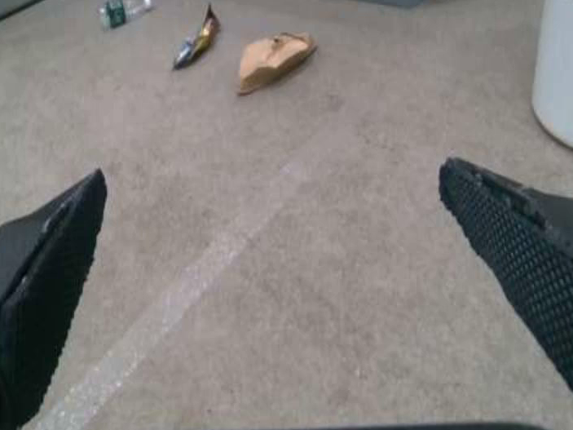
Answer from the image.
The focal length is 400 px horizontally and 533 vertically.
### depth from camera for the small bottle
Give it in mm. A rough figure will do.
about 1243 mm

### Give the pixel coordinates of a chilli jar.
chilli jar not found

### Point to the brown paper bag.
<275, 59>

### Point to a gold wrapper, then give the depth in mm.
<198, 38>, 939 mm

